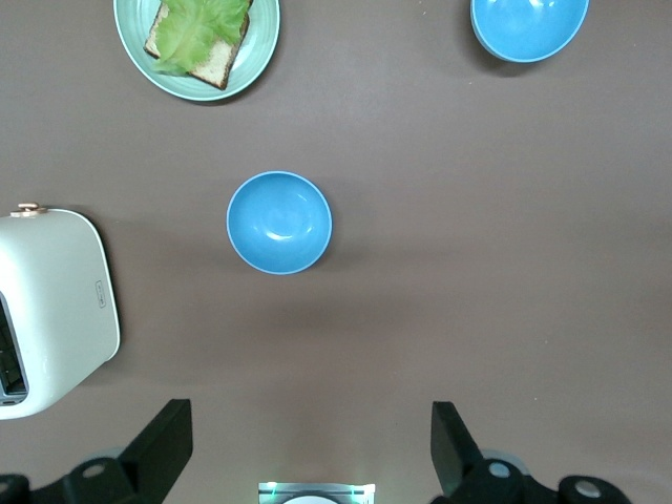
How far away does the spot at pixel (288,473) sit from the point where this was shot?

67.9 centimetres

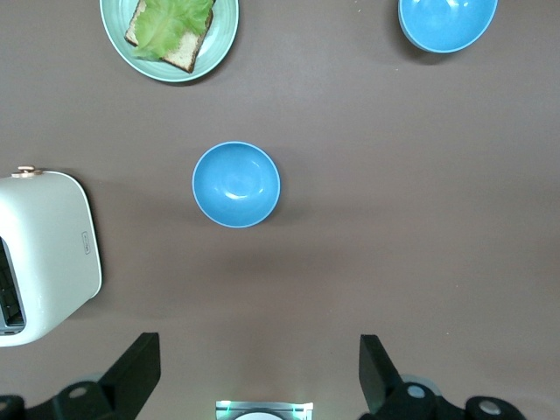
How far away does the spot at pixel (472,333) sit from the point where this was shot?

64.5 centimetres

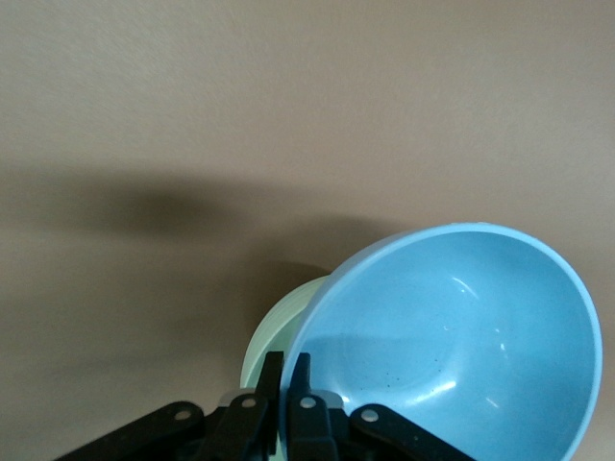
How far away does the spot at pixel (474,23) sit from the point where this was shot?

23.9 centimetres

